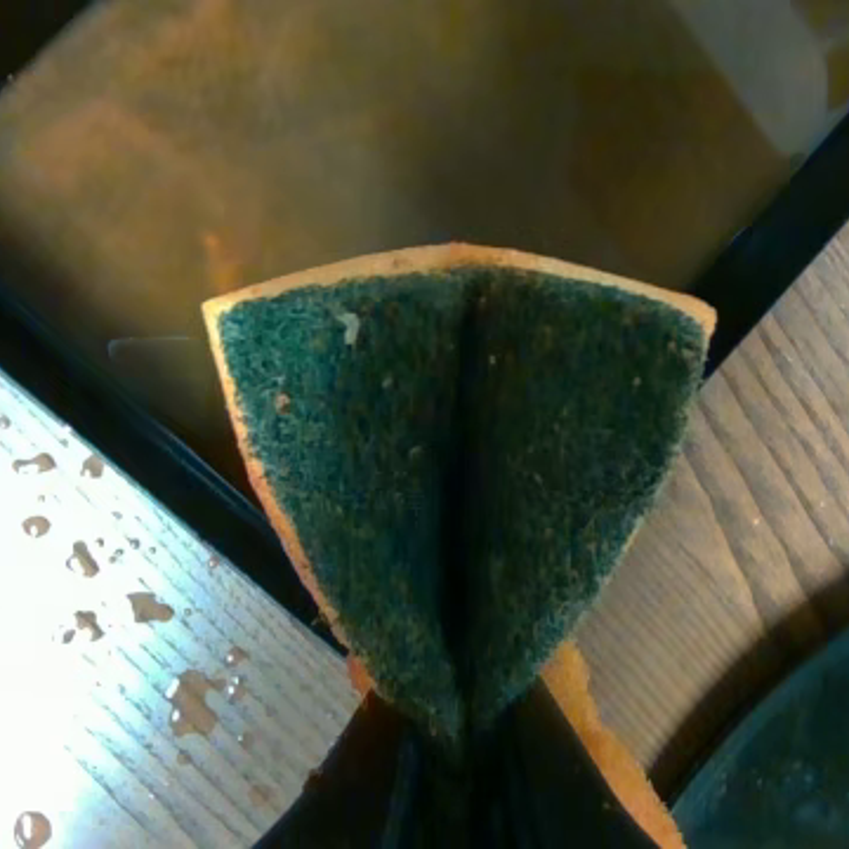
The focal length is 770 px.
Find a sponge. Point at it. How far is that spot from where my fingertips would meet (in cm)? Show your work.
Where the fingertips would meet: at (449, 697), depth ≈ 9.5 cm
Sponge: at (458, 378), depth ≈ 7.9 cm
Forward = object depth - fingertip depth = 7.9 - 9.5 = -1.6 cm
Right of the fingertips ≈ 0.1 cm
Down from the fingertips ≈ -3.9 cm
Distance = sqrt(forward^2 + right^2 + down^2) = sqrt((-1.6)^2 + 0.1^2 + (-3.9)^2) = 4.2 cm
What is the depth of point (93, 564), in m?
0.212
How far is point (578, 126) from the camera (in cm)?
22.9
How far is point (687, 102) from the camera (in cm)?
23.6
